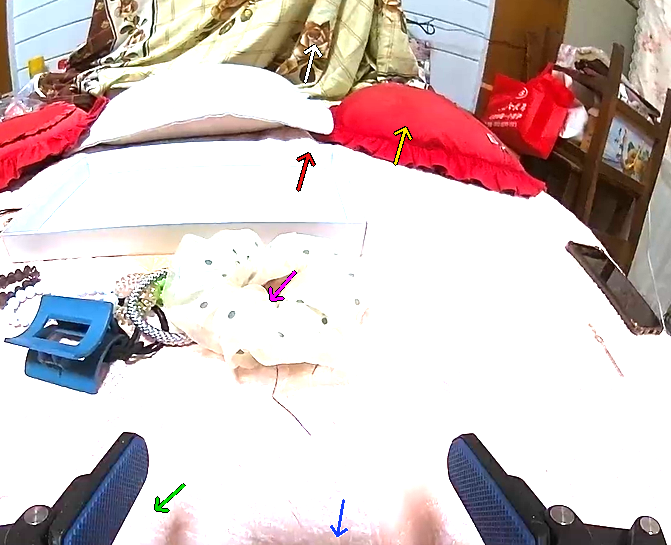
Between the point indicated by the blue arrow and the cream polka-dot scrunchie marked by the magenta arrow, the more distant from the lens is the cream polka-dot scrunchie marked by the magenta arrow.
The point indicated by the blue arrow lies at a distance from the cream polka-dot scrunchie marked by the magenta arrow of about 12.0 centimetres.
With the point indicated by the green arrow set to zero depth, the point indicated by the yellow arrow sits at 42.2 centimetres.
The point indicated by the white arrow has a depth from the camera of 91.9 centimetres.
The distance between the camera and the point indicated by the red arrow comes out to 44.7 centimetres.
